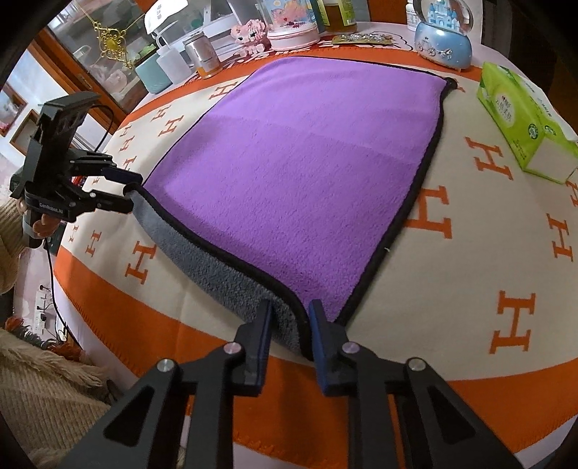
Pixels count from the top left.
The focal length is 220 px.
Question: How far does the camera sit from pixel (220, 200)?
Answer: It's about 0.189 m away.

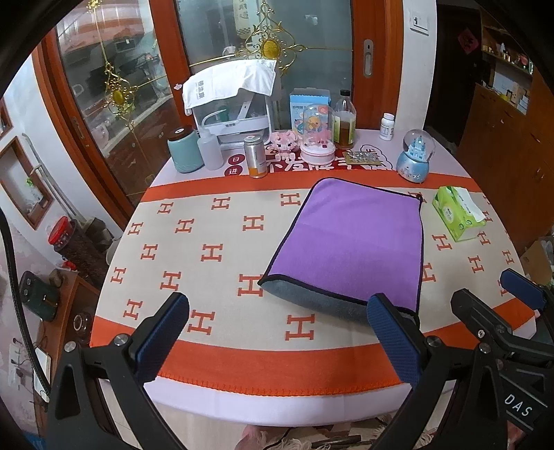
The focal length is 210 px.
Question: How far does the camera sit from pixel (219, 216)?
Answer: It's about 0.500 m away.

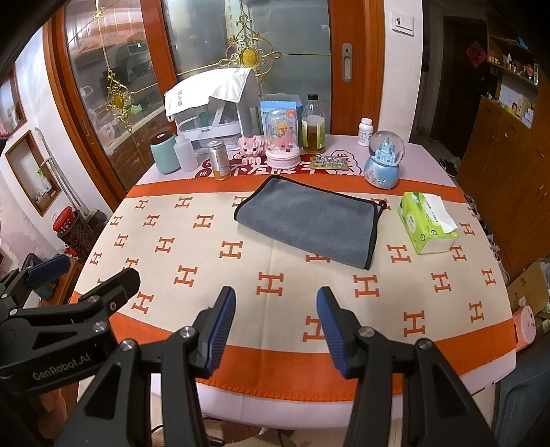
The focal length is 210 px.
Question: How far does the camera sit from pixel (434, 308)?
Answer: It's about 0.296 m away.

